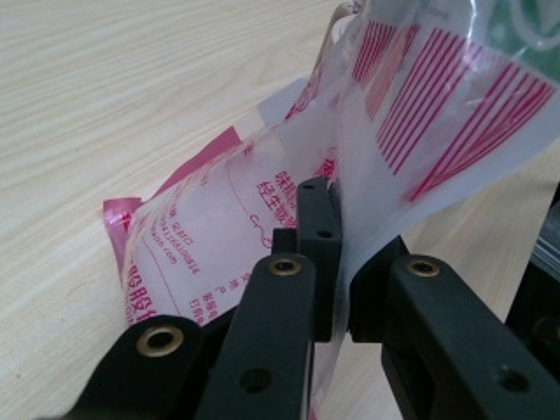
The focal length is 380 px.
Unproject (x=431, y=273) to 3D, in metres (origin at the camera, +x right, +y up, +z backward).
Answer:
(0.030, -0.013, -0.073)

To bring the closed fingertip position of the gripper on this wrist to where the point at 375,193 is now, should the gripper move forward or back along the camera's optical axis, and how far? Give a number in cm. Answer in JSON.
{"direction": "back", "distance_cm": 2.9}

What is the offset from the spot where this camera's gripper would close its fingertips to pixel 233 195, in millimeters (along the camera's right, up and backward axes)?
(-36, 8, -47)

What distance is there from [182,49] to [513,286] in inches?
12.05

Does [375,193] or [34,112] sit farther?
[34,112]

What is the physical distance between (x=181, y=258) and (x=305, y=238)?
0.088 m

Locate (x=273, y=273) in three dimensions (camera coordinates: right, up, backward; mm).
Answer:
(-1, -12, -74)

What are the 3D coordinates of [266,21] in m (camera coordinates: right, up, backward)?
(-0.012, 0.187, -0.378)

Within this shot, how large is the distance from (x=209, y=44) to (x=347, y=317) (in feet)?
1.008

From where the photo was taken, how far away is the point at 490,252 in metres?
0.252

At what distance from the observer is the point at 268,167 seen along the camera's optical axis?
14.7 cm

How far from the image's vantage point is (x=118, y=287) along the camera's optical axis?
0.188 m

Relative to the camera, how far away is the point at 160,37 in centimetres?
32.2

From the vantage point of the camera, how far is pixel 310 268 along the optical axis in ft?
0.245

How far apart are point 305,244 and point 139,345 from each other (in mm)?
39

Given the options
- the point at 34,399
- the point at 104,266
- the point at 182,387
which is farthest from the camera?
the point at 104,266

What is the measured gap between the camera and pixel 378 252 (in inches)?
3.26

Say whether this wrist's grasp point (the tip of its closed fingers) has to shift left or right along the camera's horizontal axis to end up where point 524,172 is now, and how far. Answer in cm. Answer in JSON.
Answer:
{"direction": "right", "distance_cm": 19.5}

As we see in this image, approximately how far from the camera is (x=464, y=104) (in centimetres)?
6.5

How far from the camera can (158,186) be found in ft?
0.752

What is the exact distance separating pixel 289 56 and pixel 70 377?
0.966 feet

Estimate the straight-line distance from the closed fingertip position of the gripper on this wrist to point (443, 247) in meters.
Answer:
0.165

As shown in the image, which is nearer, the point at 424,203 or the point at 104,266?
the point at 424,203

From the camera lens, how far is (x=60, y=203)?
0.209 m

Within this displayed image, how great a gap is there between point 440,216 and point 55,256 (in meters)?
0.234

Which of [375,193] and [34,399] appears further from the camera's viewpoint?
[34,399]

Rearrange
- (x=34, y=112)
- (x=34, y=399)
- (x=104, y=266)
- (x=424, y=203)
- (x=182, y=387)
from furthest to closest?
(x=34, y=112), (x=104, y=266), (x=34, y=399), (x=424, y=203), (x=182, y=387)
